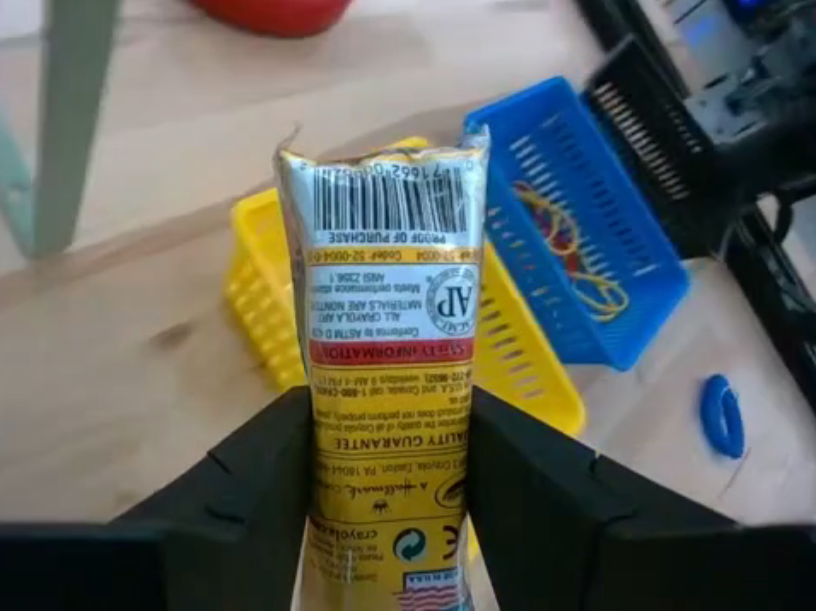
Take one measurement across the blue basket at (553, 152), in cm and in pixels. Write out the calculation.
Real size ≈ 15.1 cm
Edges: (499, 101), (643, 349)
Apparent size = sqrt((643 - 499)^2 + (349 - 101)^2) = 287 px
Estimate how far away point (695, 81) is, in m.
0.583
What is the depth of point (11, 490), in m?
0.181
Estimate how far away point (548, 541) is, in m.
0.070
